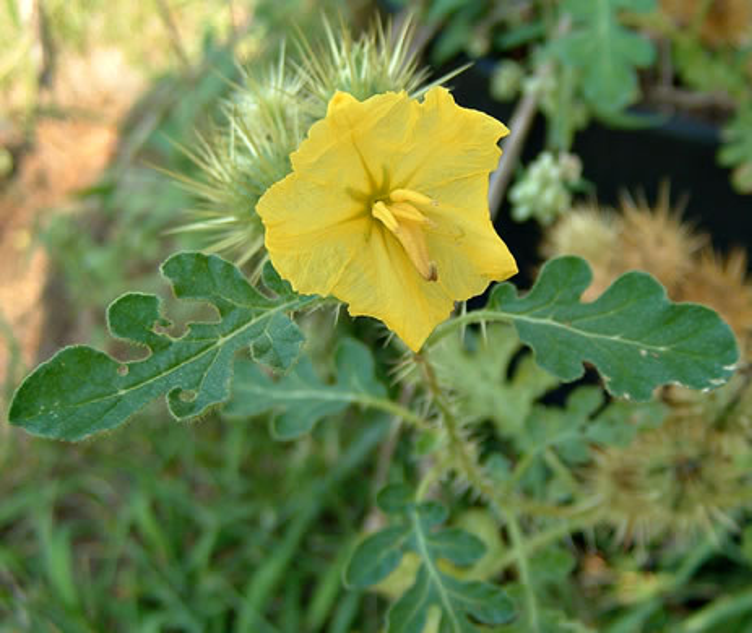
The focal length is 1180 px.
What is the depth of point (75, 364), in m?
0.137
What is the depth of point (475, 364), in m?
0.212
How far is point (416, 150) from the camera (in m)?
0.132
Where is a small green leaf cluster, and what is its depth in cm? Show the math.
Location: (544, 189)
Edges: (518, 221), (574, 155)
Span in pixels = √((574 - 518)² + (221 - 155)²) = 87 px
Real span ≈ 1.6 cm
Depth = focal length × real span / span in pixels = 1180 × 1.6 / 87 = 21.7 cm
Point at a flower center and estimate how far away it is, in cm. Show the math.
Location: (408, 226)
Edges: (392, 192), (432, 279)
Span in pixels = √((432 - 392)² + (279 - 192)²) = 96 px
Real span ≈ 1.1 cm
Depth = focal length × real span / span in pixels = 1180 × 1.1 / 96 = 13.5 cm
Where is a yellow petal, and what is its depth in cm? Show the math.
Location: (390, 208)
Edges: (322, 292), (471, 111)
Span in pixels = √((471 - 322)² + (292 - 111)²) = 234 px
Real span ≈ 2.6 cm
Depth = focal length × real span / span in pixels = 1180 × 2.6 / 234 = 13.1 cm
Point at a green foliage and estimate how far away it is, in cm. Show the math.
Location: (168, 364)
Edges: (12, 422), (307, 299)
Span in pixels = √((307 - 12)² + (422 - 299)²) = 320 px
Real span ≈ 3.7 cm
Depth = focal length × real span / span in pixels = 1180 × 3.7 / 320 = 13.6 cm
